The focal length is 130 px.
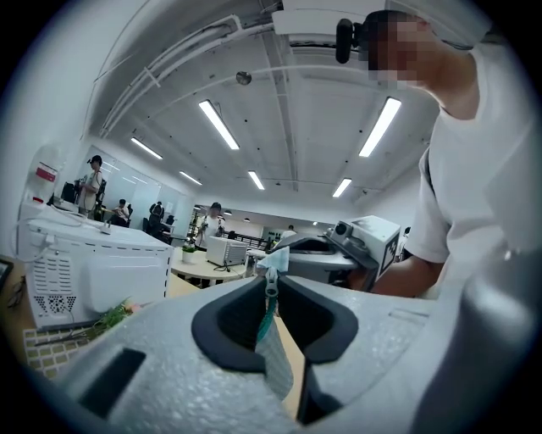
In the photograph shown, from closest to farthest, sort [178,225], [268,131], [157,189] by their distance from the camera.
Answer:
[268,131], [157,189], [178,225]

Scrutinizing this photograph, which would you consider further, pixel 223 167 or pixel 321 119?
pixel 223 167

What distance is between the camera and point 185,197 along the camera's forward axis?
5.459 metres

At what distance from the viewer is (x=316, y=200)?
548.3 cm

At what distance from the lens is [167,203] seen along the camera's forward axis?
475.0 centimetres

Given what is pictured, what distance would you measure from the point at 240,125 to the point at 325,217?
4.610m

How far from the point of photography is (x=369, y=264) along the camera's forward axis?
128 mm

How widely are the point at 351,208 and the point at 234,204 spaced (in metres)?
5.214

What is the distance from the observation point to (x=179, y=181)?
16.821 ft

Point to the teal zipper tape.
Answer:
(265, 318)

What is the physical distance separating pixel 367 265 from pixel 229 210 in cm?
604.9

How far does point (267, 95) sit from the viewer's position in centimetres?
197.9

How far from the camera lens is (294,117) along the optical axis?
2.287 metres

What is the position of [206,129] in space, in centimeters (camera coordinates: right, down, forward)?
(-191.6, -249.9, 312.8)

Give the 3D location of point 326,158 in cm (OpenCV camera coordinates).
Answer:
(158.0, -158.1, 333.8)

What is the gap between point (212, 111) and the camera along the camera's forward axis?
165.8 centimetres

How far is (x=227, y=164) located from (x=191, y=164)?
6.349 feet

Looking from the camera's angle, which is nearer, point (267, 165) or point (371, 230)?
point (371, 230)
